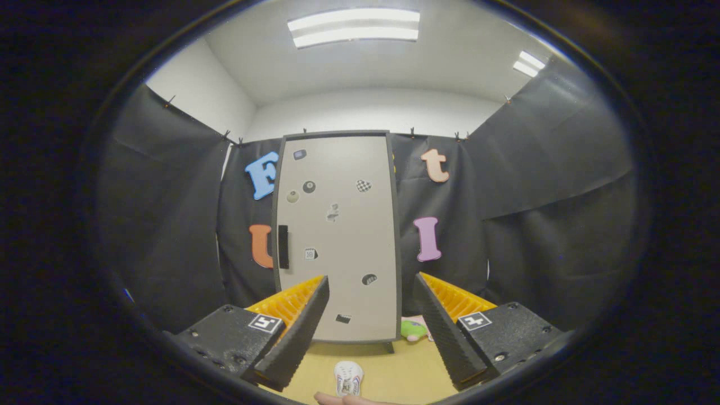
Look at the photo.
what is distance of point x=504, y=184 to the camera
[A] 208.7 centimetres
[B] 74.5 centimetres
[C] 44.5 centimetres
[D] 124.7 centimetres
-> B
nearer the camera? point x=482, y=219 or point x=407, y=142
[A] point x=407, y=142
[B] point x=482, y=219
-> B
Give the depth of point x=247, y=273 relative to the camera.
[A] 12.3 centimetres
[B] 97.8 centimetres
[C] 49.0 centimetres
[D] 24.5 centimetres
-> B
